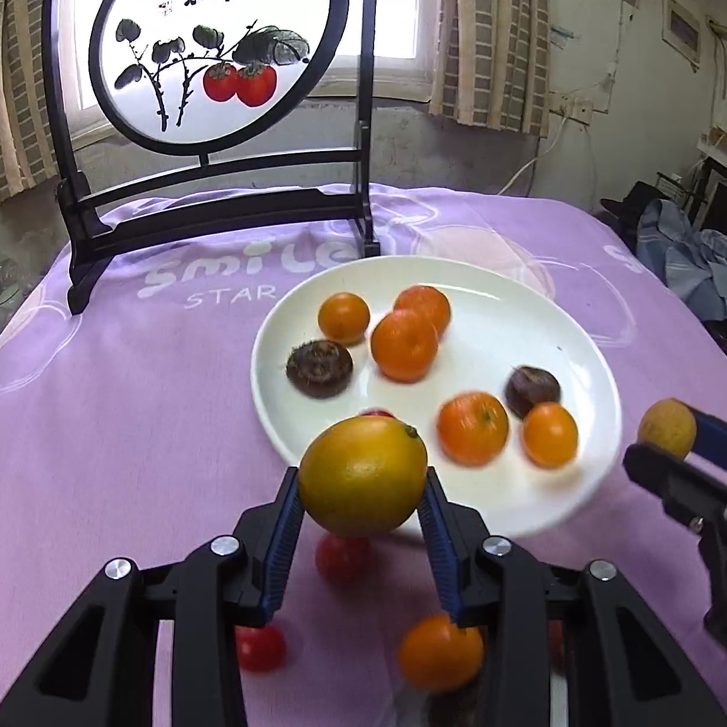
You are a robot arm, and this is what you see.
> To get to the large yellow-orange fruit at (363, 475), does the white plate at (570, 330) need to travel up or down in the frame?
Down
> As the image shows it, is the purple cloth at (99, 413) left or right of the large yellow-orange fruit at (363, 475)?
Left
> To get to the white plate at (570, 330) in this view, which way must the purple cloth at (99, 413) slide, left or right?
Right
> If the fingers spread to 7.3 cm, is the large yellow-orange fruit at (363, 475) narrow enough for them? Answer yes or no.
Yes
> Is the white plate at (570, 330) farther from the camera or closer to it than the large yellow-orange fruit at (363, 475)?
Farther
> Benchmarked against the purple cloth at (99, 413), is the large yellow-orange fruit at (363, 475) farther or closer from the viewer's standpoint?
Closer
